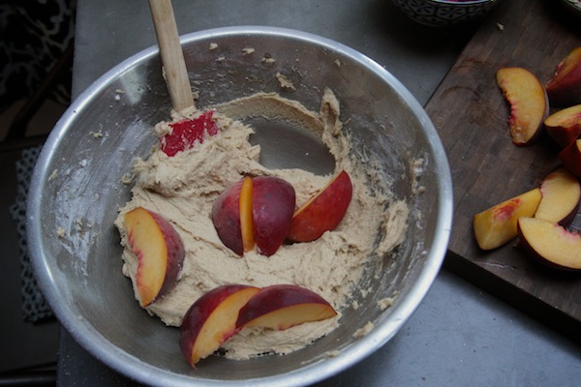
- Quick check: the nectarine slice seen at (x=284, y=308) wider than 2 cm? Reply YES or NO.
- YES
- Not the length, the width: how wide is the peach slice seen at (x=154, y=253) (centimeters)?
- Roughly 3.3 cm
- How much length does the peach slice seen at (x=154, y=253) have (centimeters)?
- Roughly 6.3 cm
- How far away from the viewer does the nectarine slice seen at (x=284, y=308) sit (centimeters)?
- Roughly 53.8 cm
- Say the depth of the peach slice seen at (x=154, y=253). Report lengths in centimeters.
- Roughly 56.5 cm
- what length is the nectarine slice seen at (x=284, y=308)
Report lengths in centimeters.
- Roughly 6.2 cm
